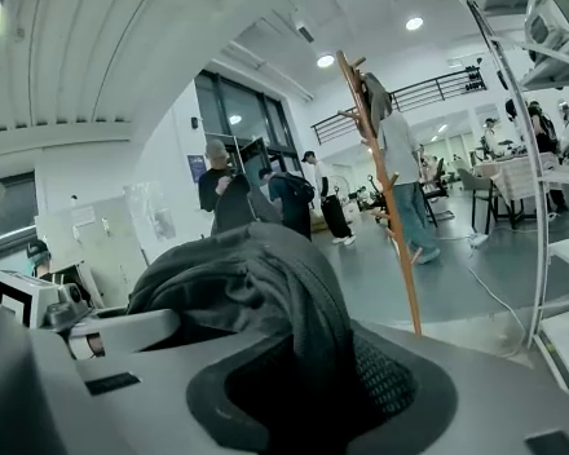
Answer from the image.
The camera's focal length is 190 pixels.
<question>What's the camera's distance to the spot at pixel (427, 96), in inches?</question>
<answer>The depth is 166 inches.</answer>
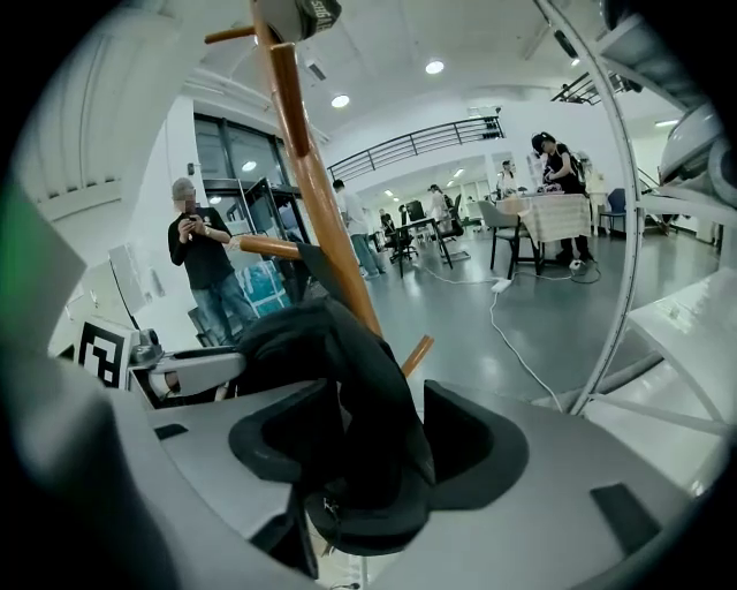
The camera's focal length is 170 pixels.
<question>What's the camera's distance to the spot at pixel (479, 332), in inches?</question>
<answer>The depth is 40 inches.</answer>
